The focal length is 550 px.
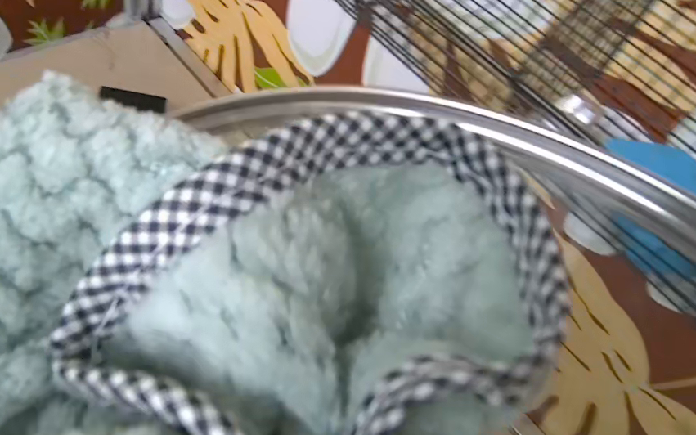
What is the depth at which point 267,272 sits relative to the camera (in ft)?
0.26

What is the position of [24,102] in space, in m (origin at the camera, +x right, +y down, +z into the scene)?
(-0.054, -0.018, 0.084)

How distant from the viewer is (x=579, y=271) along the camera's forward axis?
1.541 feet

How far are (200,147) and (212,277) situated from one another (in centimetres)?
2.1

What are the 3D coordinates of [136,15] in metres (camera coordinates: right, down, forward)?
(-0.292, -0.259, 0.711)

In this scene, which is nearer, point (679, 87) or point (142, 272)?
point (142, 272)

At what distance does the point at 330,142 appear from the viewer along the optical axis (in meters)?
0.09

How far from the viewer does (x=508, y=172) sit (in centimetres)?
8.9

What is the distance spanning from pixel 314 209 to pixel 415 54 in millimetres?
423

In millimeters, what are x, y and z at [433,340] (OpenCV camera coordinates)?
(12, 17, 86)

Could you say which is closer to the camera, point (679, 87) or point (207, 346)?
point (207, 346)

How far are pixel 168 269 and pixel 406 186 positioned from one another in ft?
0.13

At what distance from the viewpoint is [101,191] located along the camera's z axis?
0.08m

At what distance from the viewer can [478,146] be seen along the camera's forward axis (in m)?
0.09

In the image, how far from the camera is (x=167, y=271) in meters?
0.08

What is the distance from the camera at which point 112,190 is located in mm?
83

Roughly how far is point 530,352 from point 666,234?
0.10m

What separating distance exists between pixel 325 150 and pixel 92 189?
37mm

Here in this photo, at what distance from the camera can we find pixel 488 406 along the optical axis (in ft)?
0.27

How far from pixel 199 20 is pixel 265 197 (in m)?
0.66
